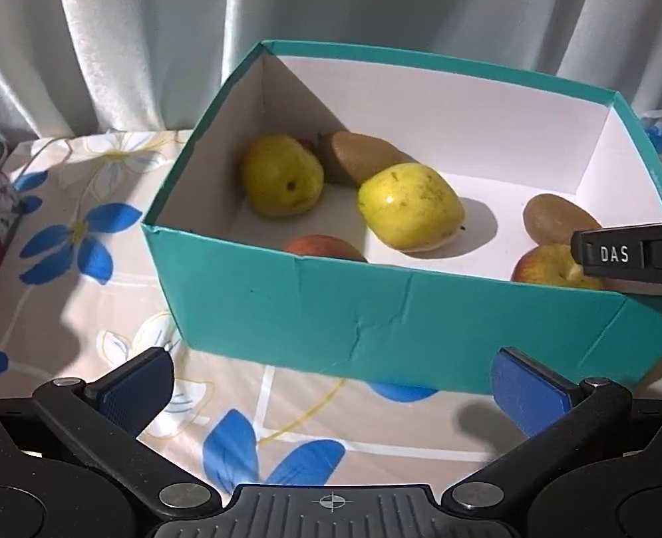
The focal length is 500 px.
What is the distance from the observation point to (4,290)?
1.065 ft

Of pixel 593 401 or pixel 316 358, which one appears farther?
pixel 316 358

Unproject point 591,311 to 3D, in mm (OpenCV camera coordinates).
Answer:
(121, 22, 208)

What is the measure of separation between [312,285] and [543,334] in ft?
0.375

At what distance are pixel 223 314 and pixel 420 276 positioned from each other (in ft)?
0.363

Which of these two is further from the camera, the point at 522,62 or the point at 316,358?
the point at 522,62

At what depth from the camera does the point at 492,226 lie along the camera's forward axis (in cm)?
37.7

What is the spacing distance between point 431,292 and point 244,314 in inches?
3.89

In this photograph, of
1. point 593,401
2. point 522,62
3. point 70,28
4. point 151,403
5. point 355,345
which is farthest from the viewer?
point 522,62

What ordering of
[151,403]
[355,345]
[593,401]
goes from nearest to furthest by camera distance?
[593,401], [151,403], [355,345]

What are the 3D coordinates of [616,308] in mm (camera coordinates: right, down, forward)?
(132, 20, 204)

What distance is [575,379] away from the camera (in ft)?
0.848

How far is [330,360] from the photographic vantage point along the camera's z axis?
0.278 m

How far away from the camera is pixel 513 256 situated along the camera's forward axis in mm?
357

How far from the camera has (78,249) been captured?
353 mm

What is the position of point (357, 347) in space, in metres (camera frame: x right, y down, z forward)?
(0.014, 0.042, 0.262)

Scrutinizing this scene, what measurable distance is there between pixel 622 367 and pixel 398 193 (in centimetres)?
18.1

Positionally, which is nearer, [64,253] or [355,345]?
[355,345]

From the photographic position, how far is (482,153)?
15.45 inches

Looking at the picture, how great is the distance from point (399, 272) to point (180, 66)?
0.304 metres

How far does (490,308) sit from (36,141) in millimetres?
460

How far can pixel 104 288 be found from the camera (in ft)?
1.084

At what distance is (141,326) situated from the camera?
31.1 centimetres
